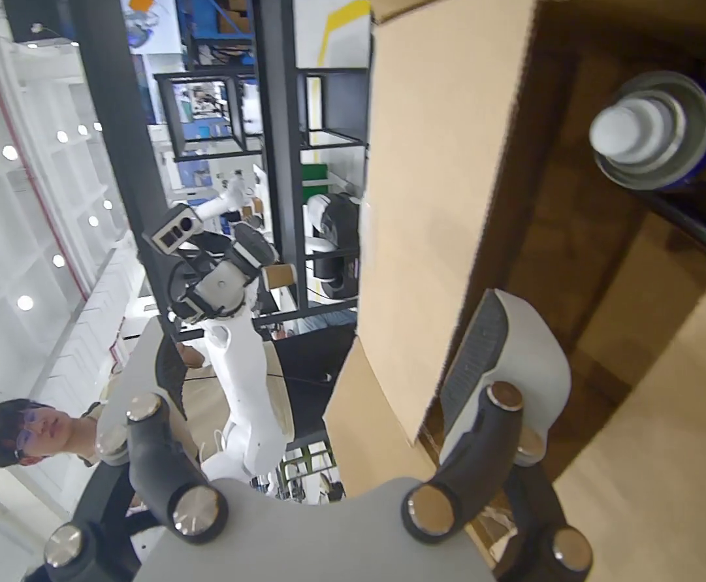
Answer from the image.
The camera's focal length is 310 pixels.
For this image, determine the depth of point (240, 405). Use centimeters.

54.2 centimeters

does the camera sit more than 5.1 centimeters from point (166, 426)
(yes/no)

yes

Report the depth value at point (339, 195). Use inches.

70.7 inches

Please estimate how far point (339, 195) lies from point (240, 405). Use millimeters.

1452 millimeters

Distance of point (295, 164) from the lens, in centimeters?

64.8 centimeters

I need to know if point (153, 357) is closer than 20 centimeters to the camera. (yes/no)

yes

